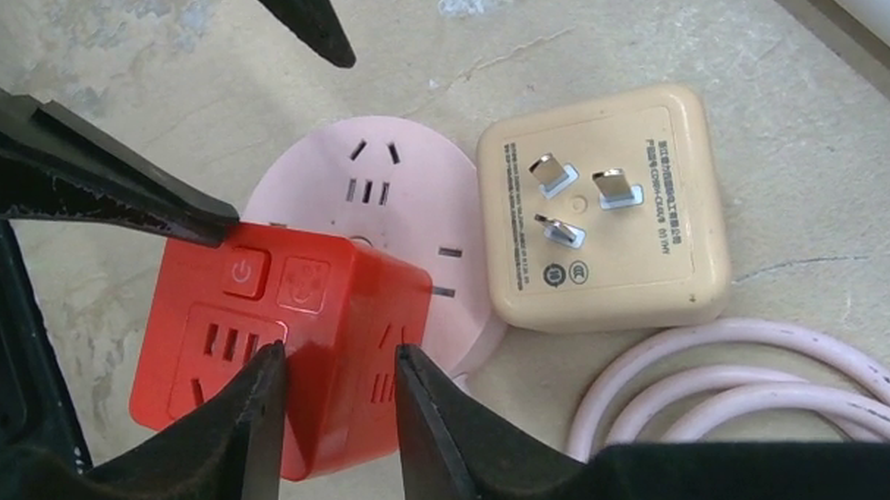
[request] To bring the beige square plug block located at (616, 270) into the middle of the view after focusing on the red square socket adapter, should I tell the operator to pan left or right?
[reply] right
[request] Suppose the picture is mirrored left-to-right. Is the beige square plug block located at (616, 270) then to the left or right of the red square socket adapter?
[reply] left
